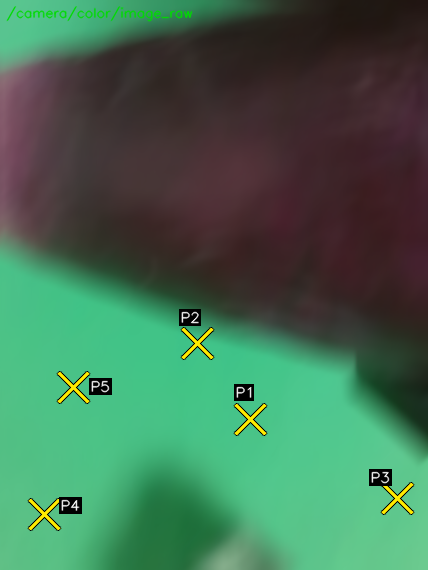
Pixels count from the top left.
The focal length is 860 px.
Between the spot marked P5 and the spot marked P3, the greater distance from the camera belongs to the spot marked P5.
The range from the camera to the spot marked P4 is 0.369 m.
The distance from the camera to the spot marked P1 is 0.331 m.
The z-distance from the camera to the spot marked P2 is 0.337 m.
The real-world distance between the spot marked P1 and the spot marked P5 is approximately 0.079 m.
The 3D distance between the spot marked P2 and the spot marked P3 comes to 0.092 m.
